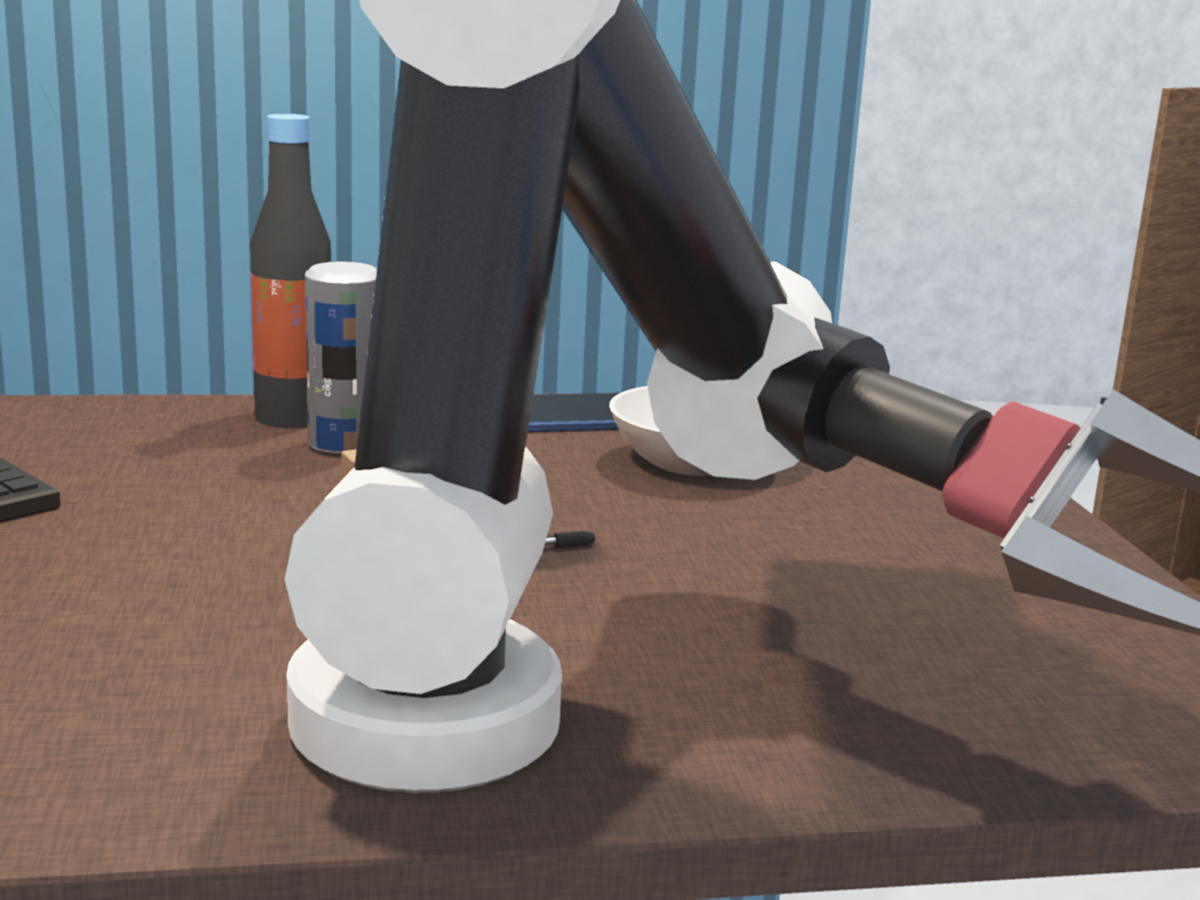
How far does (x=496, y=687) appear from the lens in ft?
2.252

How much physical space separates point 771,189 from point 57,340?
737 mm

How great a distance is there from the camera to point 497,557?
2.061 ft

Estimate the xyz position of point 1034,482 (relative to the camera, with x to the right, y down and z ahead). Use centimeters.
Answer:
(20.6, 1.5, 70.5)

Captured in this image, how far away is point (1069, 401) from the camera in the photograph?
15.258 ft

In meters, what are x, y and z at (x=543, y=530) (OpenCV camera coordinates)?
(-0.027, 0.038, 0.710)

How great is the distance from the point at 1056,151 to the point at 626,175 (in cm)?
405.6

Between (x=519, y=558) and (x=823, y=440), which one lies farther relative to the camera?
(x=823, y=440)

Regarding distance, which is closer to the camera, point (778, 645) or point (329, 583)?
point (329, 583)

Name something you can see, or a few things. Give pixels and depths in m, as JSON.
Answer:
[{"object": "plug", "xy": [571, 539], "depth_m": 0.936}]

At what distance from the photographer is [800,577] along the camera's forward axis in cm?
91.4

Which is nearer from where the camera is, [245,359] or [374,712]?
[374,712]

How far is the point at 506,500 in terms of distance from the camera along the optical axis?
663 millimetres

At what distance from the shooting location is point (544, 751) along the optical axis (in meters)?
0.694

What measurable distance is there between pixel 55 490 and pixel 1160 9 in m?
4.059

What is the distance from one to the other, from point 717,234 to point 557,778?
0.870ft

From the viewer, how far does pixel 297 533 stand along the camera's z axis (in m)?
0.639

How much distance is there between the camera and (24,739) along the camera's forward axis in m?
0.690
